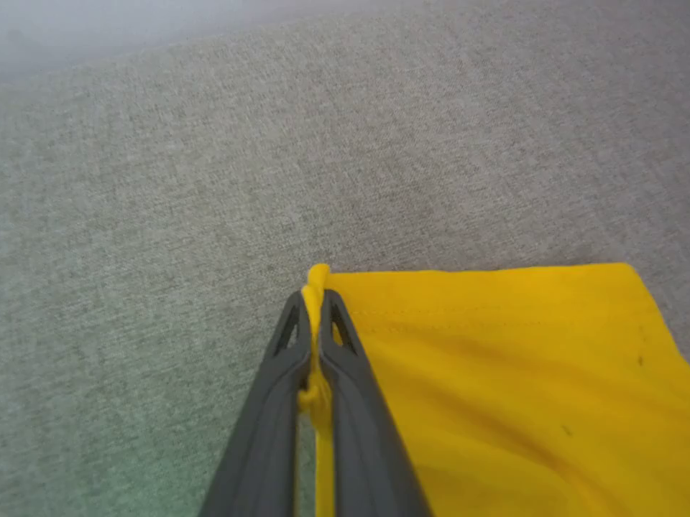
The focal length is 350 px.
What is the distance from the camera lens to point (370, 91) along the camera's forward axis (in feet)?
0.47

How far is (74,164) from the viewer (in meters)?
0.12

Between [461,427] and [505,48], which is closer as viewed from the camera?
[461,427]

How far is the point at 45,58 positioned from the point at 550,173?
31.0 cm

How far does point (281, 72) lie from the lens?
142 mm

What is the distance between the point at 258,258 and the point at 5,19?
0.780 ft

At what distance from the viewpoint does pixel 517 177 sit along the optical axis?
13.9 centimetres

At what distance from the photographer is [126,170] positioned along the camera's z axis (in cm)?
12.2

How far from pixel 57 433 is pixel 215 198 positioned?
0.08 m

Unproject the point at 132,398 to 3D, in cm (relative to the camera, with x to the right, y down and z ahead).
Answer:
(-6.2, 4.1, 10.1)

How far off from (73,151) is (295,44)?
99 millimetres

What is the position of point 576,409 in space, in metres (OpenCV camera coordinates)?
(0.071, 0.046, 0.111)

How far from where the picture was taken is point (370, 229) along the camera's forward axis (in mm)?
123

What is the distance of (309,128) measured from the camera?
0.13m

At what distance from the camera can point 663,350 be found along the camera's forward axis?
0.12 meters

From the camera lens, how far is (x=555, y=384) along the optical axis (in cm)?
11.4

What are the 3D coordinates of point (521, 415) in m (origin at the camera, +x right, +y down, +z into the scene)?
(0.052, 0.046, 0.107)

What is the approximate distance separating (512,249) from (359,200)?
57mm

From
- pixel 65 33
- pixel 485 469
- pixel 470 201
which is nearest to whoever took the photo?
pixel 485 469

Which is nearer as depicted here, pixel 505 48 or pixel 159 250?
pixel 159 250

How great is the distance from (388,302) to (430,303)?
14 mm

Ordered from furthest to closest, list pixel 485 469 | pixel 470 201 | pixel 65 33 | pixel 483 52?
pixel 65 33
pixel 483 52
pixel 470 201
pixel 485 469
